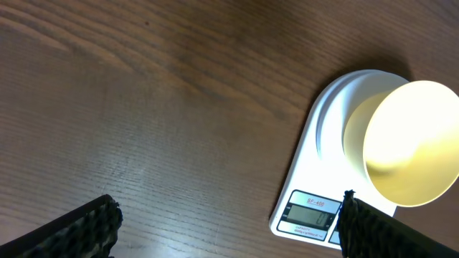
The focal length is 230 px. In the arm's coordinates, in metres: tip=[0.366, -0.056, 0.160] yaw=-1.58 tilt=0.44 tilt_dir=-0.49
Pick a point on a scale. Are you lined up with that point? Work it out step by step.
Scale: pixel (323, 175)
Spot straight below the gripper: (197, 149)
Error right in the image ≈ 0.140 m
Error up in the image ≈ -0.030 m
Image right, in the arm's axes = (cos(yaw), sin(yaw)) = (cos(-1.58), sin(-1.58)) = (-0.009, -1.000)
Image up, in the arm's axes = (-sin(yaw), cos(yaw)) = (1.000, -0.009)
Move = error right * image right + error up * image up = 0.140 * (-0.009, -1.000) + (-0.030) * (1.000, -0.009) = (-0.031, -0.140) m
Goal = tip + move = (0.366, -0.056) + (-0.031, -0.140) = (0.335, -0.196) m
Distance to move = sqrt((-0.031)^2 + (-0.140)^2) = 0.143 m
Lined up (within 0.02 m)? 0.143 >= 0.02, so no
